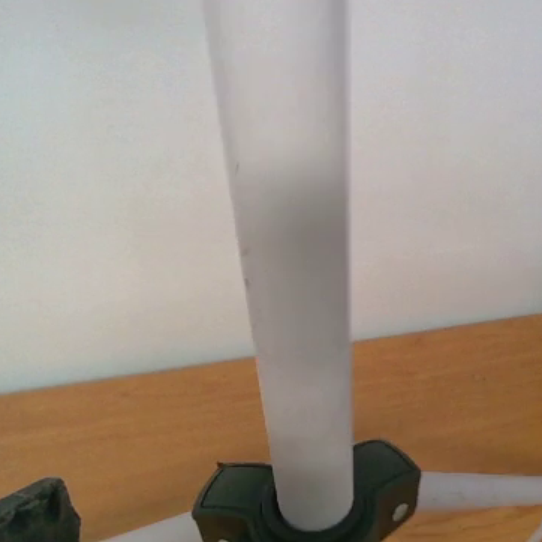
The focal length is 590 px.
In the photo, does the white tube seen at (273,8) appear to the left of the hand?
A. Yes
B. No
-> A
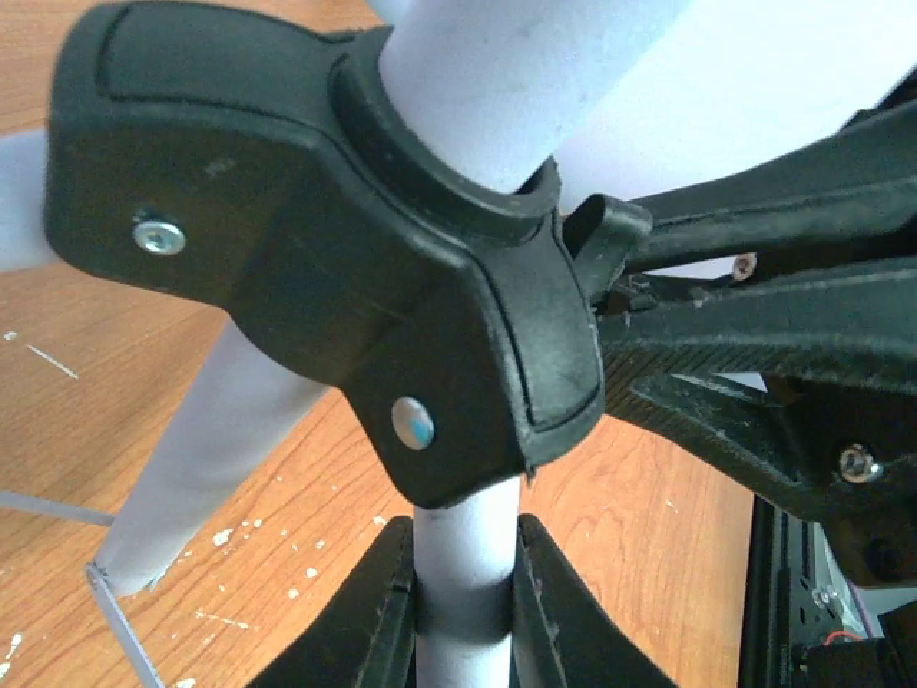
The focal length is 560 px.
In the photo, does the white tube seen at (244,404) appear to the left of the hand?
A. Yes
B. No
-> A
